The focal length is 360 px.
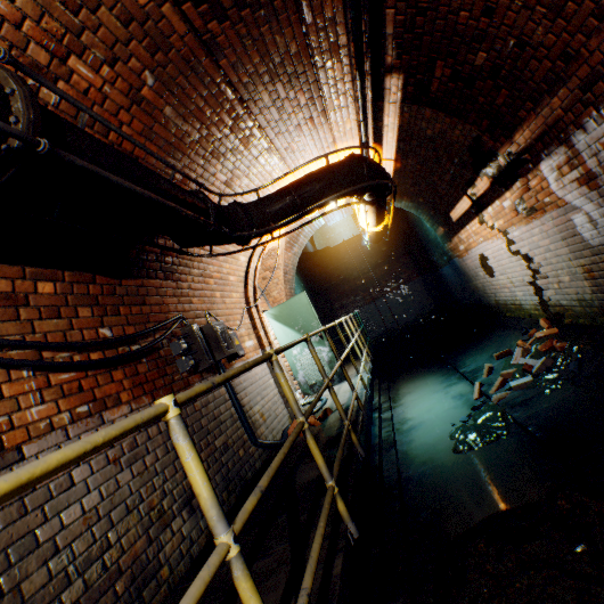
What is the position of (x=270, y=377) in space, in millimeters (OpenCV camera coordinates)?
(-523, 1301, 6299)

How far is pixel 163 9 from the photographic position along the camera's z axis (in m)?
2.72

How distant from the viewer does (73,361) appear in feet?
8.64

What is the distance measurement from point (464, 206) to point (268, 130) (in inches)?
165

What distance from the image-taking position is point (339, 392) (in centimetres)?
687

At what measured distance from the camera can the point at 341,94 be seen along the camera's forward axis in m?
4.61

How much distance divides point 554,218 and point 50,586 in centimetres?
556

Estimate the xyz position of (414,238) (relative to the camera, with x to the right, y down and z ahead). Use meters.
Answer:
(4.31, -2.41, 13.72)

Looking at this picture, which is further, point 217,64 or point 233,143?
point 233,143

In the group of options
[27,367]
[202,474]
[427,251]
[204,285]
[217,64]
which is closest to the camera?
[202,474]

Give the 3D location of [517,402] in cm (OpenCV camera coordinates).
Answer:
(298, 139, 490)

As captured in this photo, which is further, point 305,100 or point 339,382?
point 339,382

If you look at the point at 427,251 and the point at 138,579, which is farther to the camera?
the point at 427,251

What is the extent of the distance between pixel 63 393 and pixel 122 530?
1.01m

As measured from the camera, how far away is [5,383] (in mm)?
2248

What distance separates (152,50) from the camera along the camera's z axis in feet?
9.54

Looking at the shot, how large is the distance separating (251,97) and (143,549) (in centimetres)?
414

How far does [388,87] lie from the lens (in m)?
4.44

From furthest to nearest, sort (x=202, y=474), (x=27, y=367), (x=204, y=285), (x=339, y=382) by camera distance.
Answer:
(x=339, y=382) → (x=204, y=285) → (x=27, y=367) → (x=202, y=474)

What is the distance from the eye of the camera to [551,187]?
13.2 feet

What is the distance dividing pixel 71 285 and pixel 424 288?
42.3 ft

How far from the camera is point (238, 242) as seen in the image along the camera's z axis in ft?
14.3

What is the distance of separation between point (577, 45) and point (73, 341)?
14.5 feet
